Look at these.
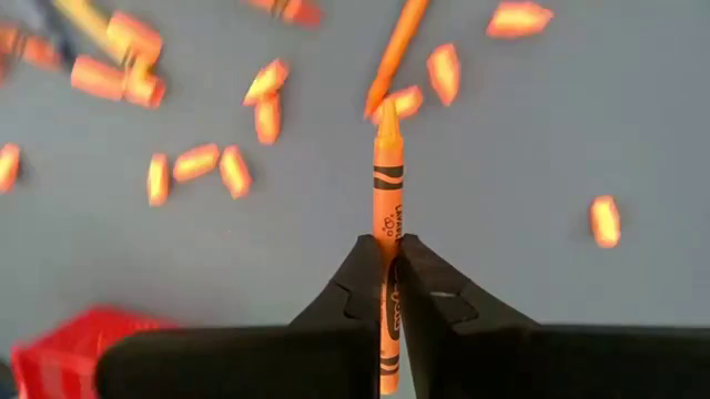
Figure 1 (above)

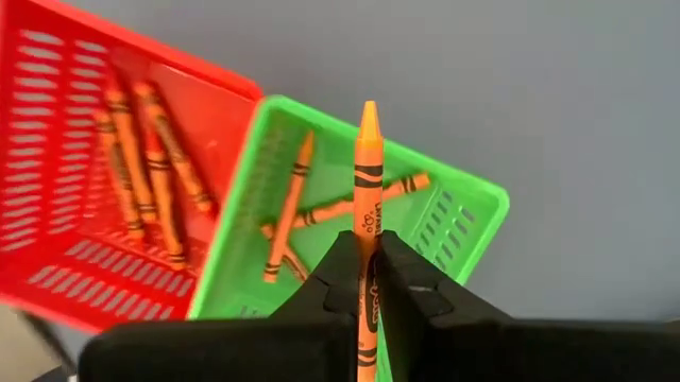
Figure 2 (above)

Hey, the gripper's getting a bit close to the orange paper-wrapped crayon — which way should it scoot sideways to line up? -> left
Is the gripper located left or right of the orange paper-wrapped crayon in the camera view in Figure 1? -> right
